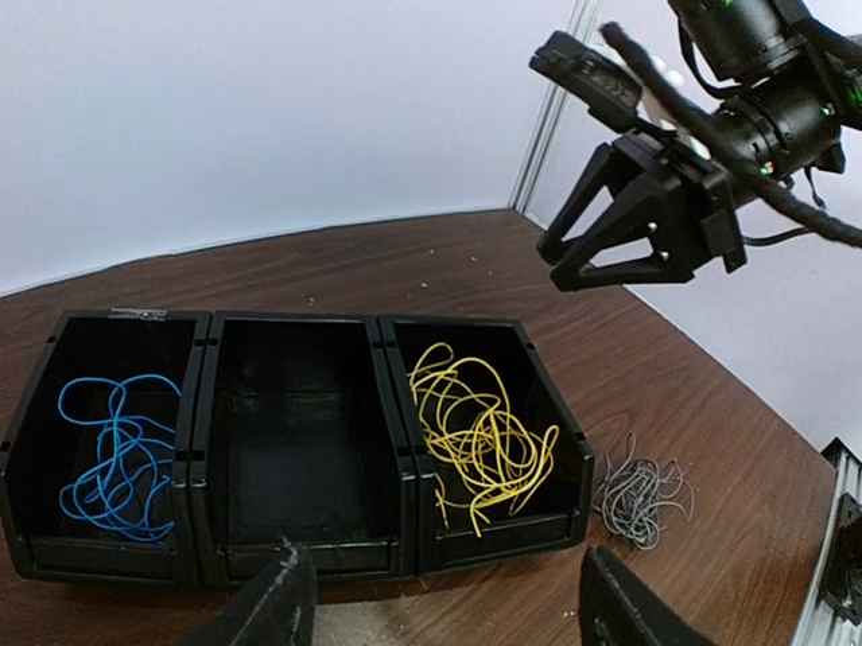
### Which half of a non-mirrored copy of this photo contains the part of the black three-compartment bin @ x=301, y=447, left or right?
Left

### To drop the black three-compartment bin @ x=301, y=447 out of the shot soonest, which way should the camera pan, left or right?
Right

